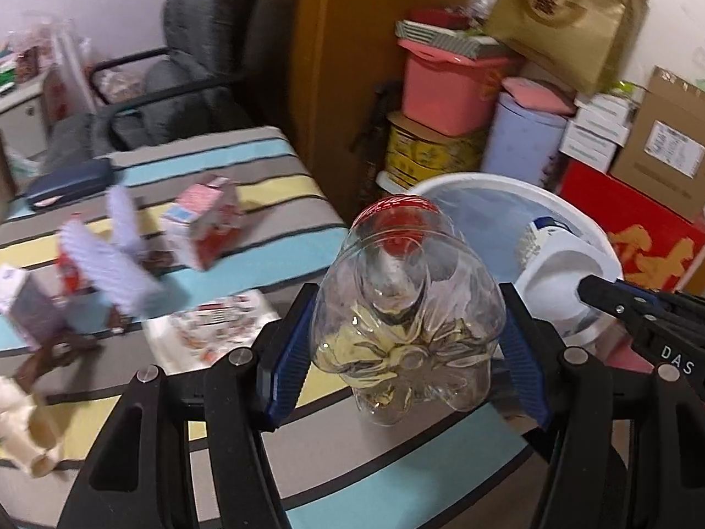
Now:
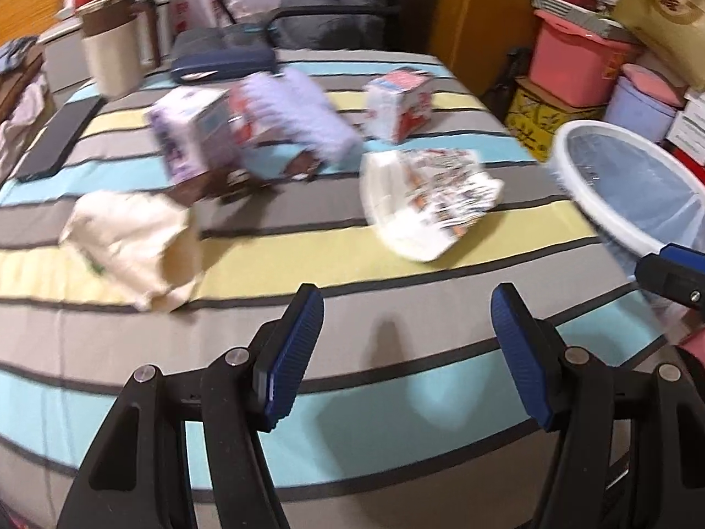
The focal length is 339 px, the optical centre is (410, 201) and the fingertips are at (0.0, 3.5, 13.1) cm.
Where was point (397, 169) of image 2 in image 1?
[170, 338]
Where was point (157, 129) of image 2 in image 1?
out of view
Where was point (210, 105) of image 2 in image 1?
[19, 292]
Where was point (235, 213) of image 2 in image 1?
[75, 374]
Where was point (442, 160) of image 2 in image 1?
[215, 317]
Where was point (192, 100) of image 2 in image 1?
[10, 283]
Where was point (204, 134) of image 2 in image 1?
[23, 319]
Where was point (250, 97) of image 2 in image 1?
[65, 251]
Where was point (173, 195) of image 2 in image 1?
[19, 378]
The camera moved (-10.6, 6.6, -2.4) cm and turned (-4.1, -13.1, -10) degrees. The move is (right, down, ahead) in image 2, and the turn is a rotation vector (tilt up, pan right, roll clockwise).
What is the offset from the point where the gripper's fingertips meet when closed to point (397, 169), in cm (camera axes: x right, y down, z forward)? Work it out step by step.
In image 1: (170, 338)
Lens distortion: too large to triangulate
Depth by eye ≈ 20.9 cm
Right of the camera = (x − centre x) × depth / focal length = (397 − 410) × 20.9 / 339 = -0.8 cm
Down from the camera = (y − centre y) × depth / focal length = (169 − 201) × 20.9 / 339 = -2.0 cm
From the fingertips = (right, down, depth) − fingertips = (-0.8, -2.0, 20.9) − (0.0, 3.5, 13.1) = (-0.8, -5.5, 7.8) cm
If I closed now, would that point be between the fingertips? no
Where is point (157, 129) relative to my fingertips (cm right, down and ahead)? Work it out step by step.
In image 1: out of view, so can't triangulate
Depth by eye ≈ 17.2 cm
Right of the camera ≈ -16.5 cm
Down from the camera ≈ -4.7 cm
From the fingertips = (right, down, depth) − fingertips = (-16.5, -4.7, 17.2) − (0.0, 3.5, 13.1) = (-16.5, -8.2, 4.1) cm
If I closed now, would that point be between the fingertips? no
